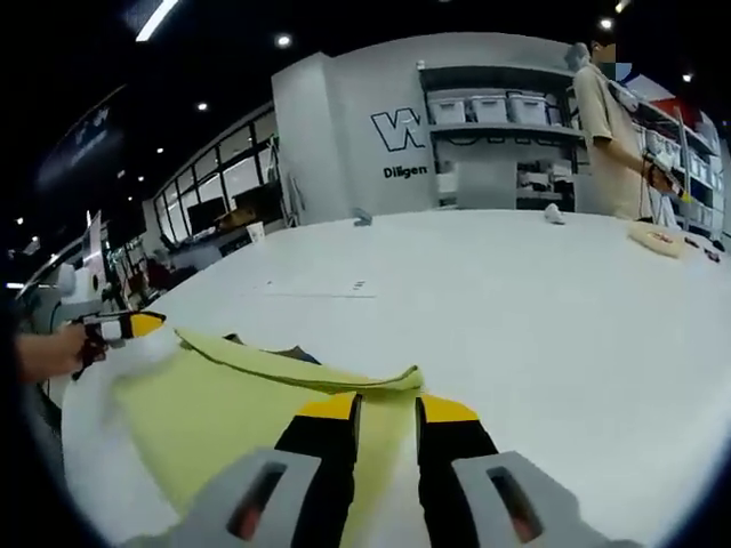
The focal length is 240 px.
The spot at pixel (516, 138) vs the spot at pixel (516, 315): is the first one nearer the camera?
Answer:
no
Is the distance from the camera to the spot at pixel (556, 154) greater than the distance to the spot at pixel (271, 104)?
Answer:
no
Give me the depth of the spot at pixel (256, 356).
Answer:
23 cm
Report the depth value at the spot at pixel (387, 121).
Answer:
212 cm
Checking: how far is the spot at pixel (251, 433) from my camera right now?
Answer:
15 cm
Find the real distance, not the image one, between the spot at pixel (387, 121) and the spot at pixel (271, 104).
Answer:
200 cm
